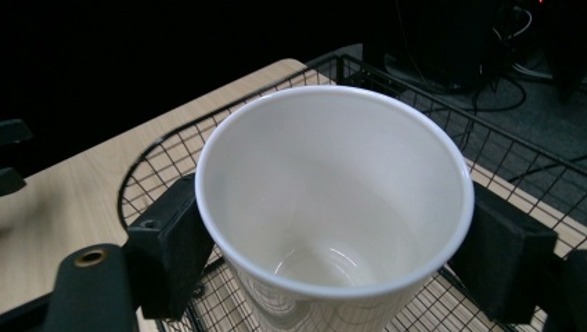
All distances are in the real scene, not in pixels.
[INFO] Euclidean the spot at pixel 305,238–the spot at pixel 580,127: 1.710 m
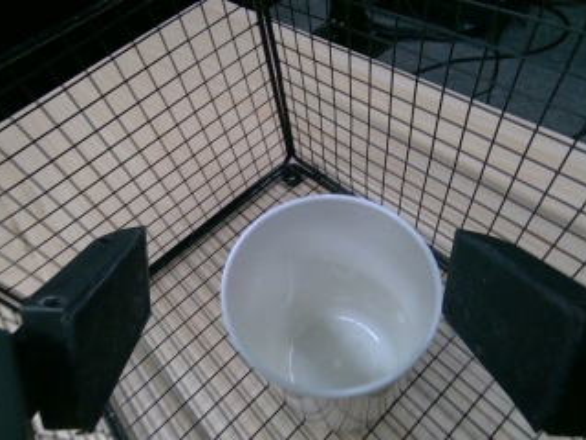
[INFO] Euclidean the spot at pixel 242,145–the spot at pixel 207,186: 0.049 m
